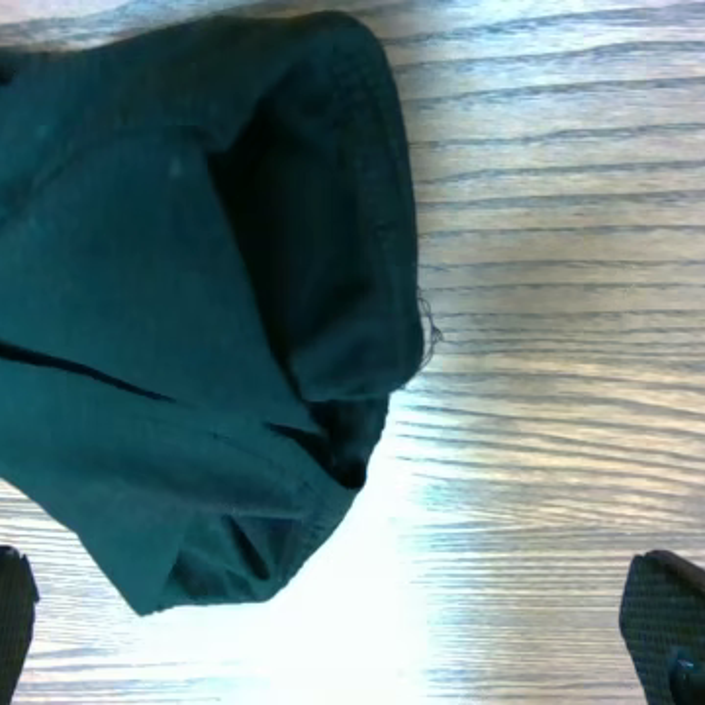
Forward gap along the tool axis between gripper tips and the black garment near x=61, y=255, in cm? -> 10.8 cm.
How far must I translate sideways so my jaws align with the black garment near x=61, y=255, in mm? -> Left by 79 mm.
